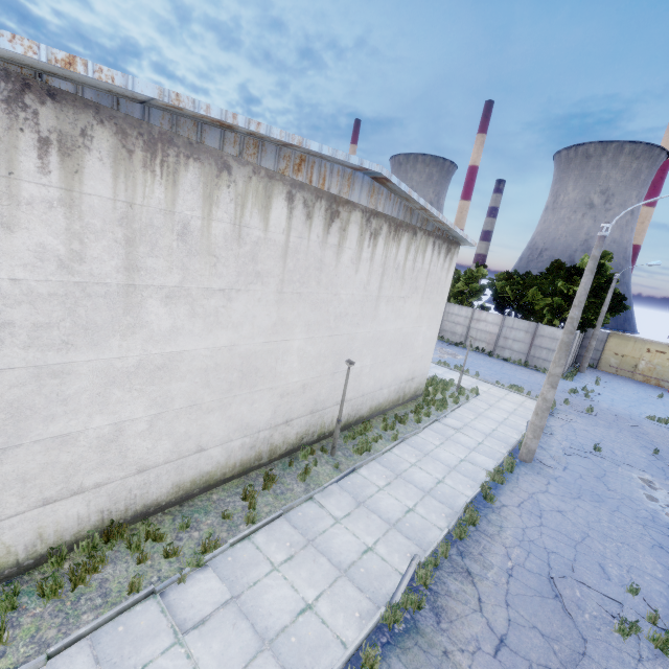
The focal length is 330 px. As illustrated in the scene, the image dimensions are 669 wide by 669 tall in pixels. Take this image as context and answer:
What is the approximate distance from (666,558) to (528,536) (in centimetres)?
391

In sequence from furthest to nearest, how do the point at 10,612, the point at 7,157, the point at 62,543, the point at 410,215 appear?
1. the point at 410,215
2. the point at 62,543
3. the point at 10,612
4. the point at 7,157

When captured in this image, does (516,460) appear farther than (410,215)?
Yes

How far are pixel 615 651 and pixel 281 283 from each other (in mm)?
10289

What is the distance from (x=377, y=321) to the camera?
40.9 feet

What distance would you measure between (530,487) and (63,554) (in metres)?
12.9

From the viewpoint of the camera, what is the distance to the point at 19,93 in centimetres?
438

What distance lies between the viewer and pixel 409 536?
838 centimetres

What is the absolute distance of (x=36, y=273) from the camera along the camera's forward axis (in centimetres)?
500

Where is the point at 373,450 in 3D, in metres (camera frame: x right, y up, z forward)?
(1.40, -4.12, 11.95)

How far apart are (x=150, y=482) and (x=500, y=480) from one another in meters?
10.5

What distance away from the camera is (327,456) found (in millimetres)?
11094

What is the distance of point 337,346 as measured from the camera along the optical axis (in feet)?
36.2

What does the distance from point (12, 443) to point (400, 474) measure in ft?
31.4

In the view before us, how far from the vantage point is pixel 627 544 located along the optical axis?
31.1 feet

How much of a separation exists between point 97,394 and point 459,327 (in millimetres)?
31651

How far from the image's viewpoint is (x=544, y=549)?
28.7ft

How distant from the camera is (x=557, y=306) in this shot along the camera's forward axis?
2959 centimetres

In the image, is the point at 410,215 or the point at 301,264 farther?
the point at 410,215

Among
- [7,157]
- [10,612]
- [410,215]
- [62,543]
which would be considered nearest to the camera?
[7,157]

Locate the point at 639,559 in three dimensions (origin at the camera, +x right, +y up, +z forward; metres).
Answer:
(8.18, -6.05, 8.98)

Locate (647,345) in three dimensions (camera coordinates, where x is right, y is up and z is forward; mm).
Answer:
(28561, -1001, 30516)

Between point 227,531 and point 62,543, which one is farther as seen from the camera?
point 227,531
